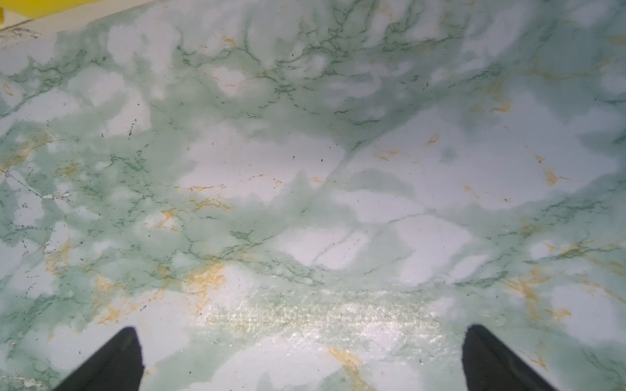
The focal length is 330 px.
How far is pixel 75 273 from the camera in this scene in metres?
0.25

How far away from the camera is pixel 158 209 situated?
23.0 cm

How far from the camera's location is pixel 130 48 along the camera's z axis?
0.22 m

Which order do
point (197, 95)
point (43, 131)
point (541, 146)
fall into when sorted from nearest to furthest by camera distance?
point (541, 146) < point (197, 95) < point (43, 131)

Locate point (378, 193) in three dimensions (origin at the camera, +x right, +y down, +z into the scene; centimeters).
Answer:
(3.9, -0.2, 20.0)

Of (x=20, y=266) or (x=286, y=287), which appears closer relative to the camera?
(x=286, y=287)

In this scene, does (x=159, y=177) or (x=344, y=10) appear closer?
(x=344, y=10)

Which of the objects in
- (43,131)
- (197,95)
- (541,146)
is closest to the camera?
(541,146)

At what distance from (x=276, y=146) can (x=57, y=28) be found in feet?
0.45

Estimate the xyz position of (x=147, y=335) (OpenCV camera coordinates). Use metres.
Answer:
(-0.118, 0.092, 0.244)

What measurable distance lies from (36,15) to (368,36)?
0.576 feet

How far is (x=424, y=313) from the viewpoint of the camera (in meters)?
0.20

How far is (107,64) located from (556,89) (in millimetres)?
282

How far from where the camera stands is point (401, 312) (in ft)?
0.68

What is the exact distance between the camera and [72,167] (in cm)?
24.1

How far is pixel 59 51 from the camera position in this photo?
23.1 centimetres

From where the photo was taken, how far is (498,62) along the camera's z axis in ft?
0.58

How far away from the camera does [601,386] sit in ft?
0.63

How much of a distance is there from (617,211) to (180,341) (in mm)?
269

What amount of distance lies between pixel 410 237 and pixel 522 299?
6.5 centimetres

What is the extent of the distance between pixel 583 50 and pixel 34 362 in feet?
1.37

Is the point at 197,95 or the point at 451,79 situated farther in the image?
the point at 197,95

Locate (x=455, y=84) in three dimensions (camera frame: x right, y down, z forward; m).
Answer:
(0.079, -0.059, 0.183)
